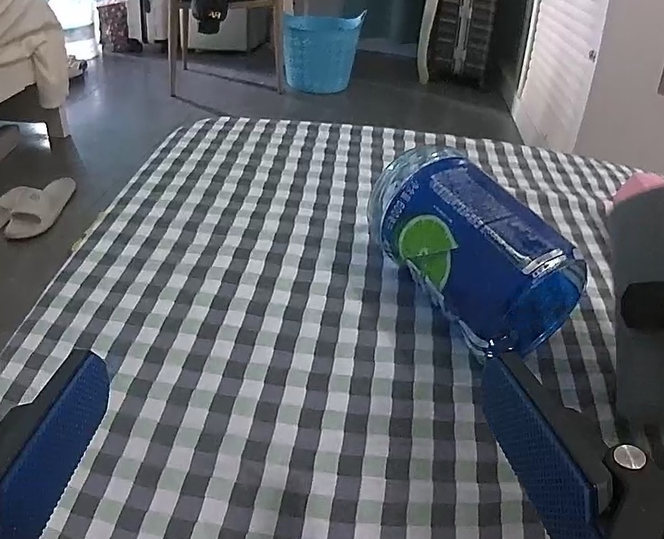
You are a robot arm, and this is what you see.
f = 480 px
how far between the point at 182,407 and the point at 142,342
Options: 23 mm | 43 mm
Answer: 43 mm
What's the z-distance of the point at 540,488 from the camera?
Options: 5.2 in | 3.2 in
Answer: 3.2 in
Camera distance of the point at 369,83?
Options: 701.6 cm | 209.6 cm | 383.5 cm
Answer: 209.6 cm
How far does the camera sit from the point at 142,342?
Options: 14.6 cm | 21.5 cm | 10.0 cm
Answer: 21.5 cm
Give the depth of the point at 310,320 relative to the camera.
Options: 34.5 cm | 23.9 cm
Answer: 23.9 cm
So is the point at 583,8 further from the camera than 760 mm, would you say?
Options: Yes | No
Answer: Yes
